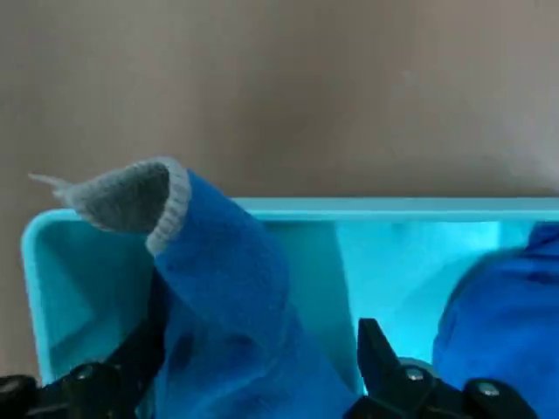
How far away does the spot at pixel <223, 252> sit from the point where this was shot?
9.8 cm
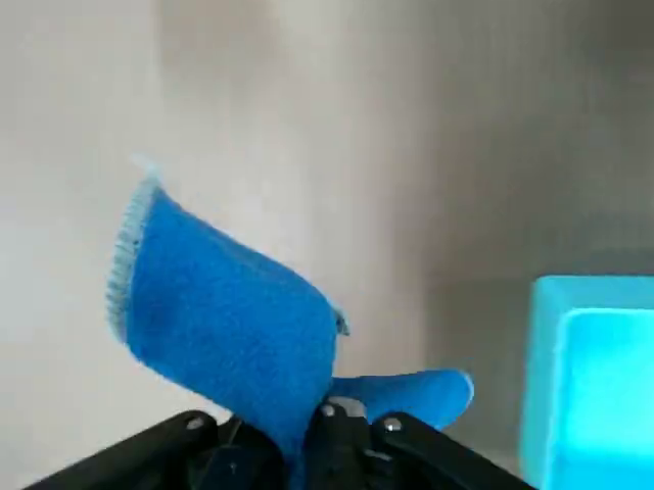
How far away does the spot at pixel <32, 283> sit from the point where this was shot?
51.2 cm
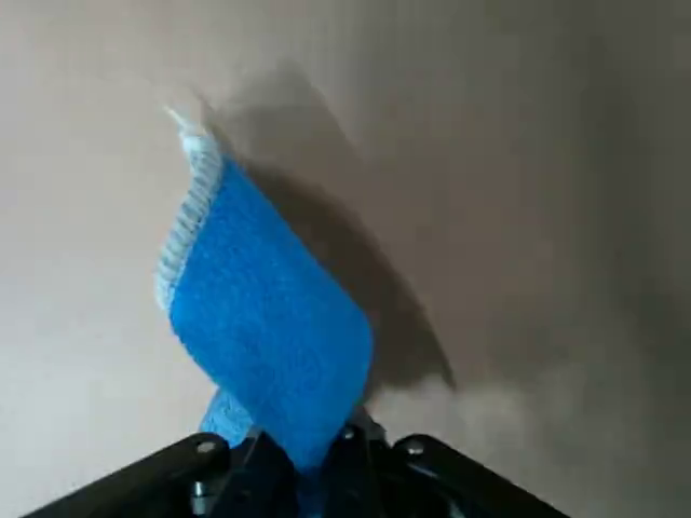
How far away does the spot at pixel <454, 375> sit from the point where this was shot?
14.7 cm
